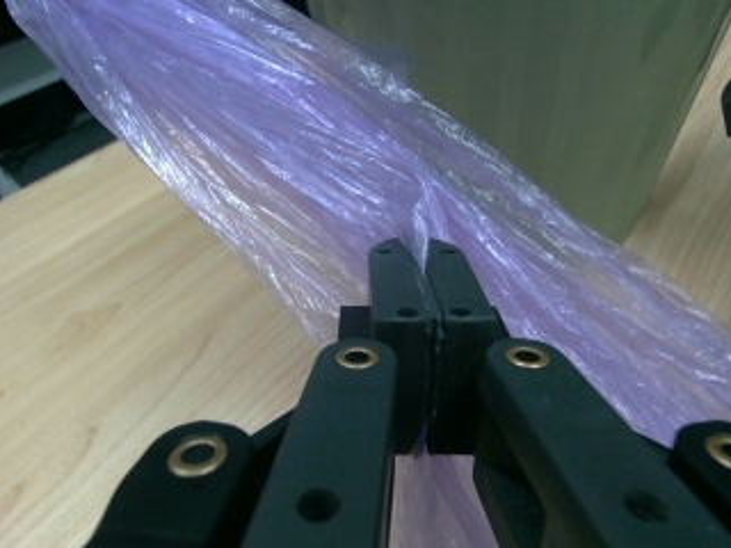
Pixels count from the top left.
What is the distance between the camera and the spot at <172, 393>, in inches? 9.0 inches
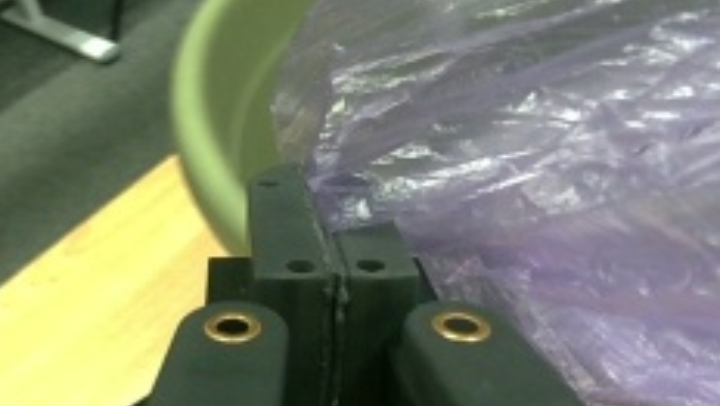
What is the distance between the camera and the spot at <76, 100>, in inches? 63.9 inches
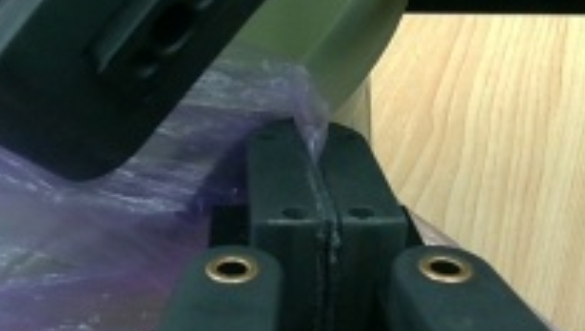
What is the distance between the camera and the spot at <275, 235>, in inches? 3.2 inches
